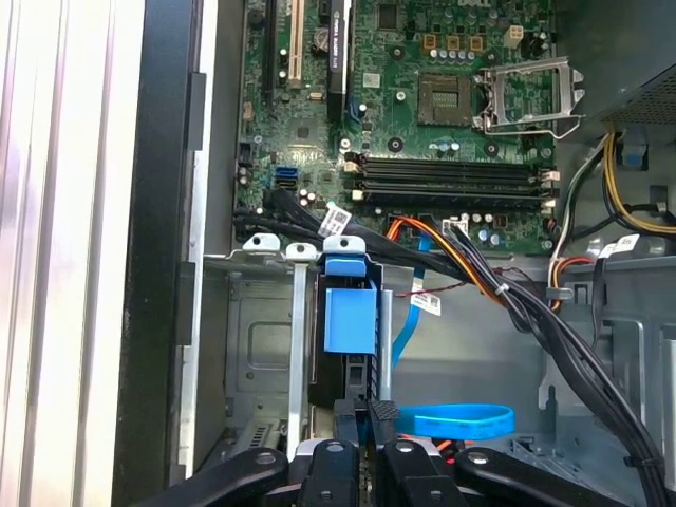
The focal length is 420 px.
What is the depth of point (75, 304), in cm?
32.4
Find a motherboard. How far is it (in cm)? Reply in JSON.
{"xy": [367, 95], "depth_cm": 32.5}
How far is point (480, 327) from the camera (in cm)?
33.2
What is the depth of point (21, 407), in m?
0.316
